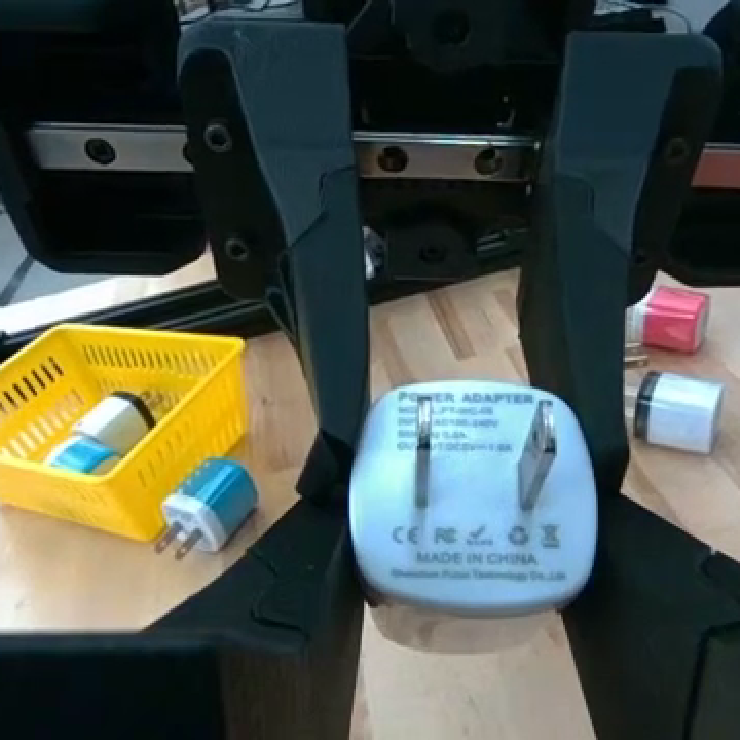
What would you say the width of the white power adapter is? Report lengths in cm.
2.9

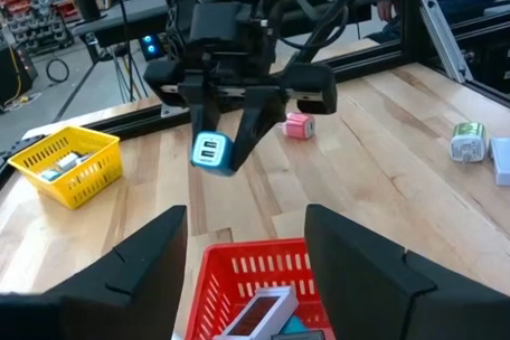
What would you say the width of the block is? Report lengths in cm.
3.4

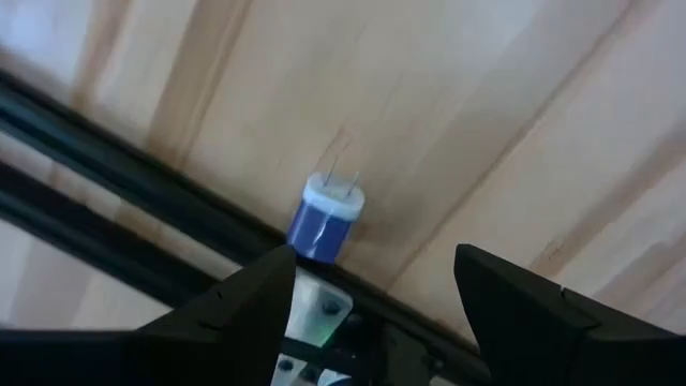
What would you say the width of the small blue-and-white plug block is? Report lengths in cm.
2.8

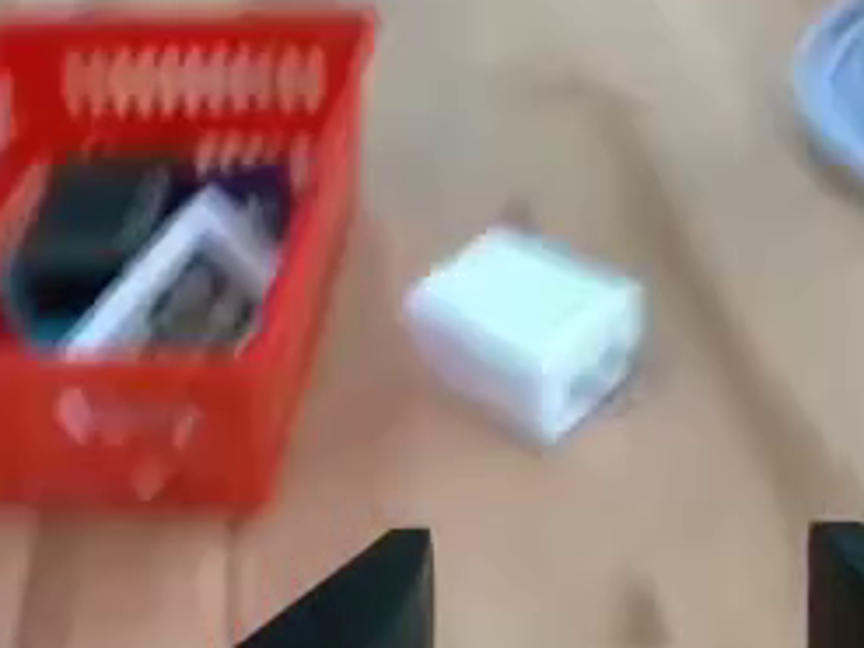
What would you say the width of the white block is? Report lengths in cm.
5.3

